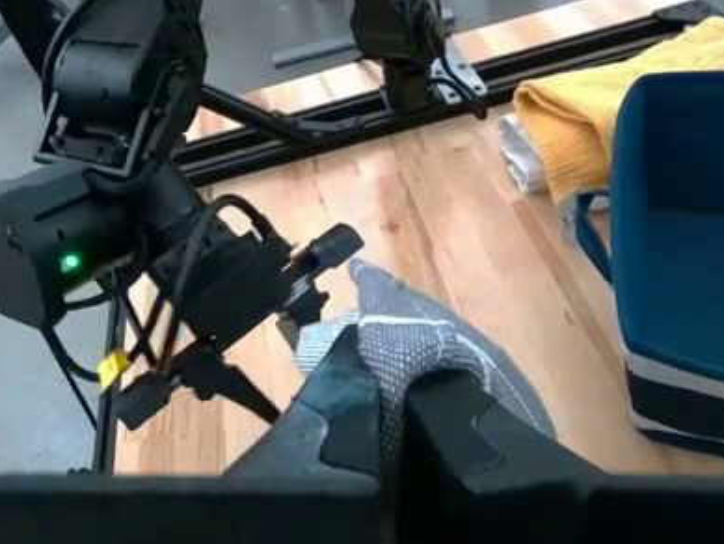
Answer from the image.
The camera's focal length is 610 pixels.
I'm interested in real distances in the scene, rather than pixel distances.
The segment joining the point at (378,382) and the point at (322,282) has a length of 506 millimeters.
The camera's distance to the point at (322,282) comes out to 586 millimeters.
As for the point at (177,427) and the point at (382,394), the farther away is the point at (177,427).
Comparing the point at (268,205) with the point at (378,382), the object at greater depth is the point at (268,205).
